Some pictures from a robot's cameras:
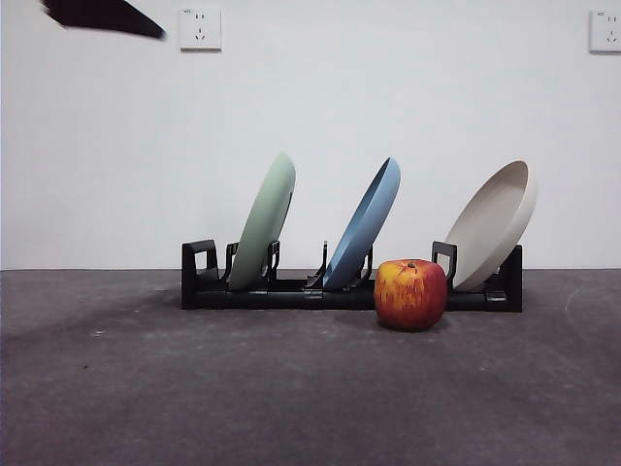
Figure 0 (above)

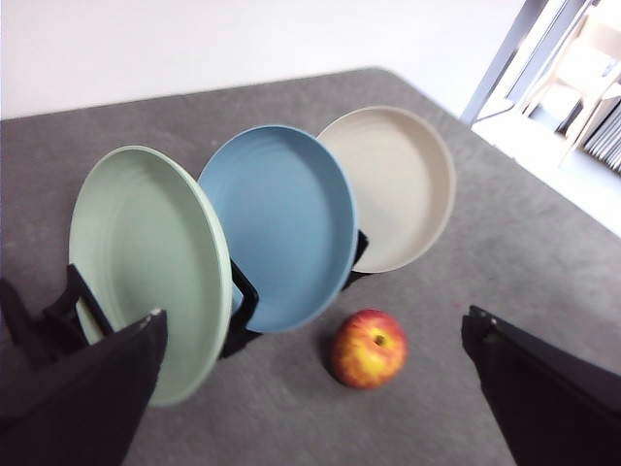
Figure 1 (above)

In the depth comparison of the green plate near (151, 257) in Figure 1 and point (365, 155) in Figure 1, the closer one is the green plate near (151, 257) in Figure 1.
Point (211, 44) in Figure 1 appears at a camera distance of 70.0 centimeters.
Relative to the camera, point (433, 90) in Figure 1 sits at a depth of 133.7 centimeters.
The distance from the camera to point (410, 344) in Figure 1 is 51.3 centimeters.
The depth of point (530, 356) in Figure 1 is 10.0 centimeters.
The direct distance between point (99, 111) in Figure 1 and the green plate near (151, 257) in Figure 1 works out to 36.7 centimeters.
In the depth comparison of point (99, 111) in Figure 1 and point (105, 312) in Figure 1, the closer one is point (105, 312) in Figure 1.
